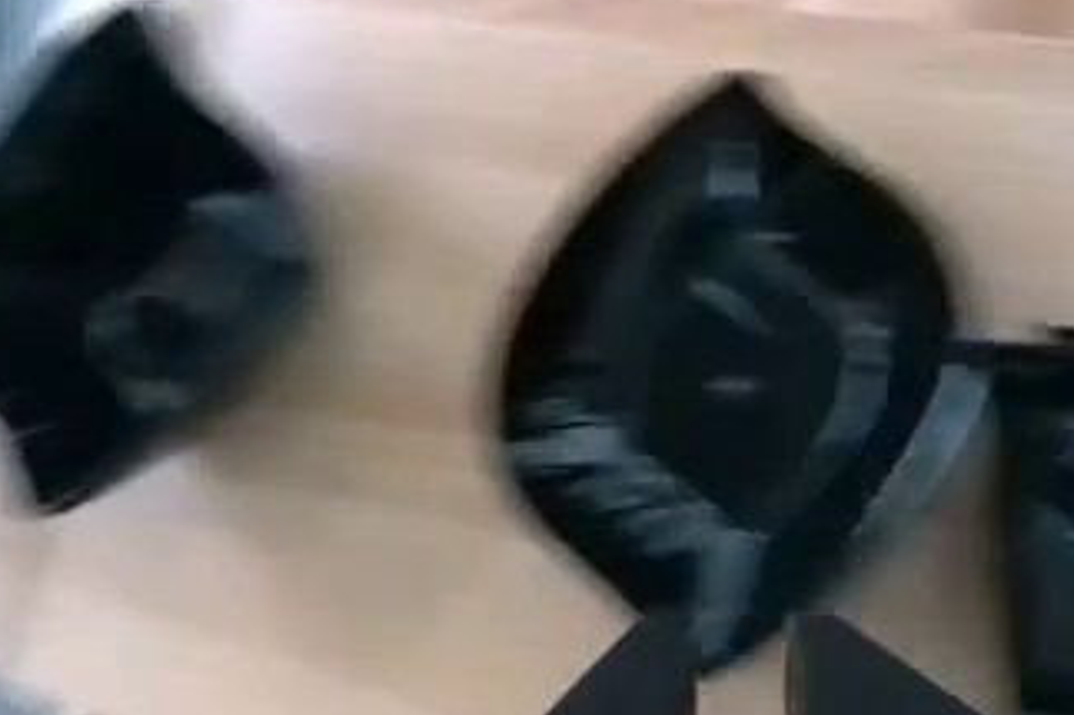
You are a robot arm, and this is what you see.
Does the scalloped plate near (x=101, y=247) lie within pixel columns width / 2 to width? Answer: No.
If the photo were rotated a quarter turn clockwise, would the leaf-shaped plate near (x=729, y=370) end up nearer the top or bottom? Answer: Bottom.
